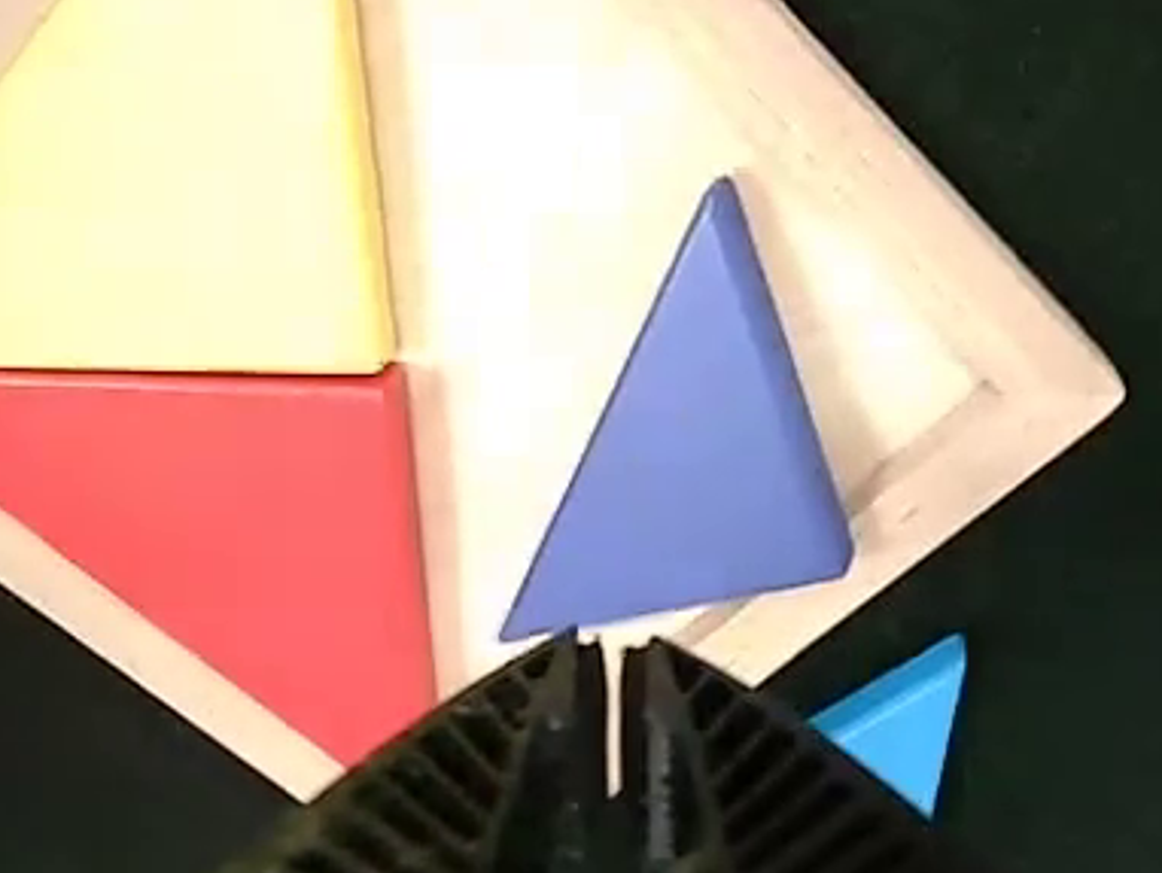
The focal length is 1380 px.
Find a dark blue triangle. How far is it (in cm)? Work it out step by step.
Pixel: (698, 433)
Endpoints: (607, 407), (847, 521)
Apparent size = sqrt((847 - 607)^2 + (521 - 407)^2) = 266 px
Actual size: about 3.3 cm
Distance from the camera = focal length * actual size / apparent size = 1380 * 3.3 / 266 = 17.1 cm
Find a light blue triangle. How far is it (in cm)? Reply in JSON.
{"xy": [904, 722], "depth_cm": 18.2}
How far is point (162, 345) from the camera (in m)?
0.165
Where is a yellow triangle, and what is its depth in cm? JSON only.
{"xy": [150, 147], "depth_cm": 15.3}
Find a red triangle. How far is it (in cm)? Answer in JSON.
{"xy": [180, 515], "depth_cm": 17.5}
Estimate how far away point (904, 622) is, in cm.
18.3
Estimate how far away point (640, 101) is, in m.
0.151
